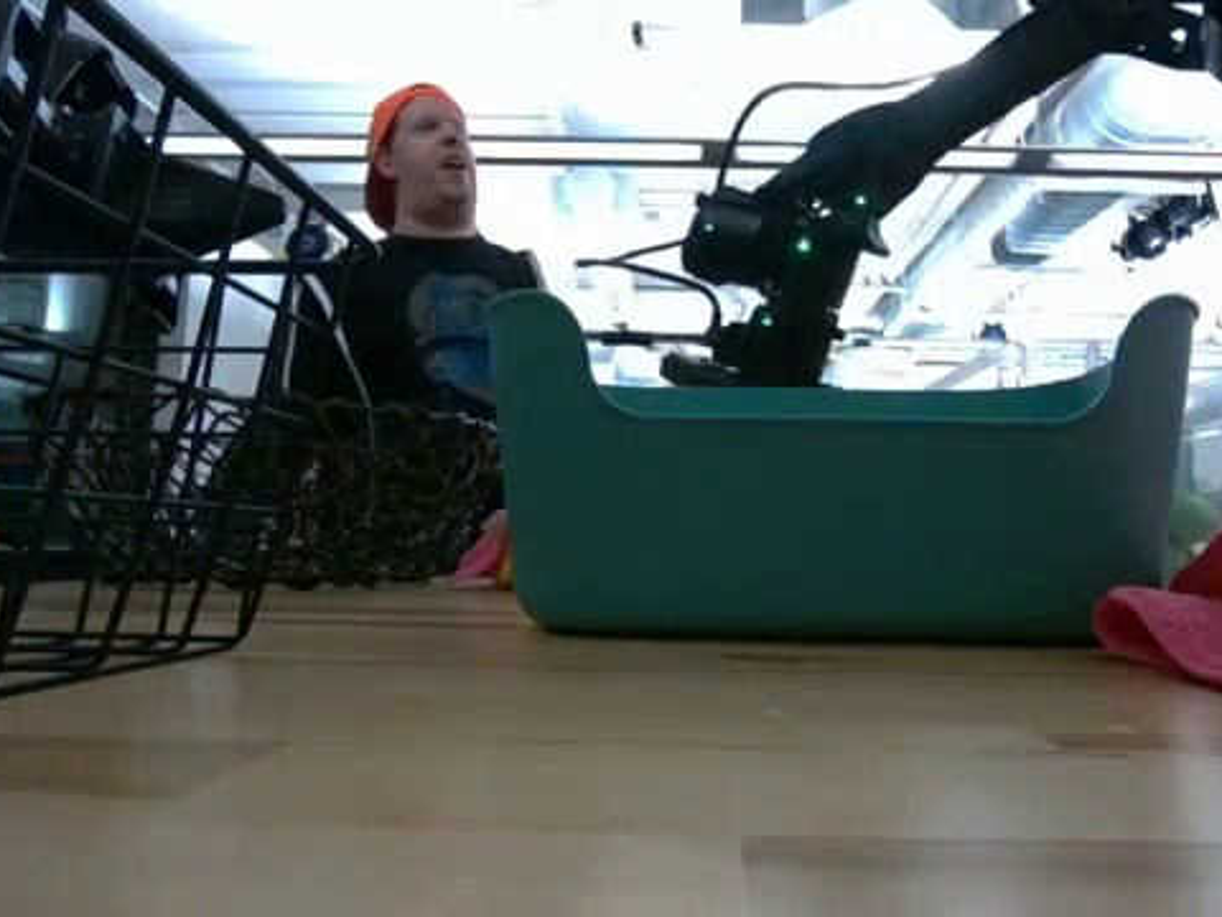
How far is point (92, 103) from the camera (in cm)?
41.1
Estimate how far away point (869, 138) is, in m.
0.566
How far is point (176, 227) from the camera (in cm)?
38.6
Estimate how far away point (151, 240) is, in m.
0.387
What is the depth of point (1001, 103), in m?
0.552
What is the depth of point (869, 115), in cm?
56.9
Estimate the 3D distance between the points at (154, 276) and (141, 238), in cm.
3.1
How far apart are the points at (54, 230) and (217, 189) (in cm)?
7.7
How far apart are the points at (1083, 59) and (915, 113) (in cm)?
10.8
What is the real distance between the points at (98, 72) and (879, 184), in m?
0.459
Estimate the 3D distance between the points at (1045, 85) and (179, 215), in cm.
51.9
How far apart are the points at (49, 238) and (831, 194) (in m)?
0.448
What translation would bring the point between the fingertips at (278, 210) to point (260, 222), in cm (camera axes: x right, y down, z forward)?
-0.6, 0.8, -0.5
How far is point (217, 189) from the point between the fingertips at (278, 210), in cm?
2.7
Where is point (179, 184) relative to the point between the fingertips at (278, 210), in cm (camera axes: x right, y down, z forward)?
-3.7, -0.6, -2.0
